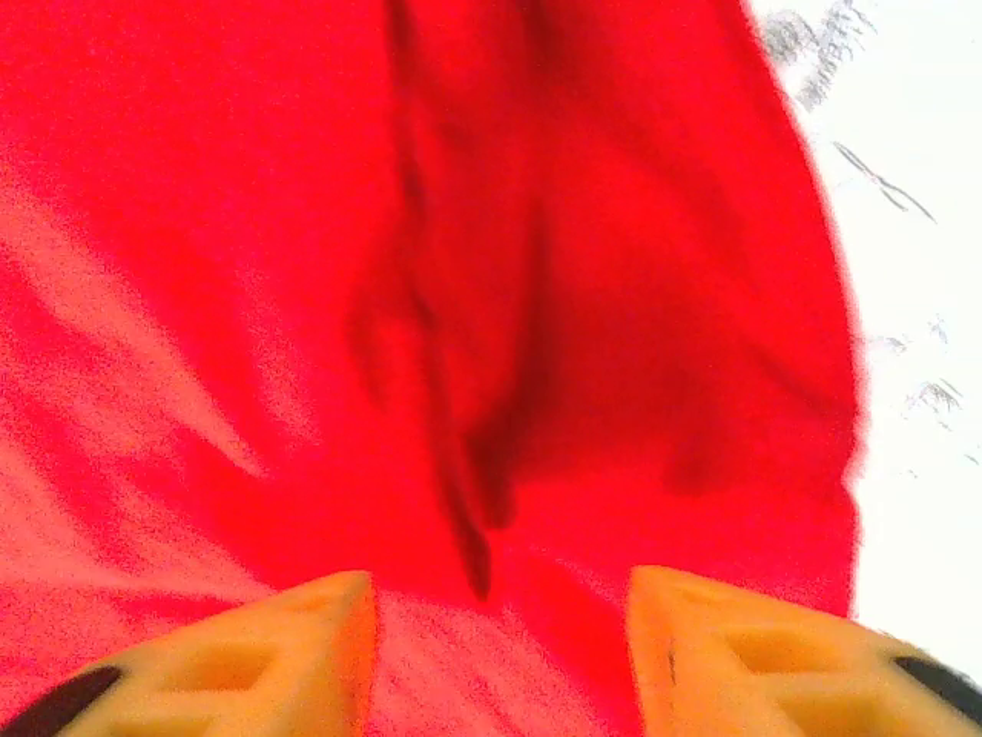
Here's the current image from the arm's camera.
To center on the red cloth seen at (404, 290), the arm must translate left.
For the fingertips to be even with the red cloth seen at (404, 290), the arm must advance 5.7 centimetres.
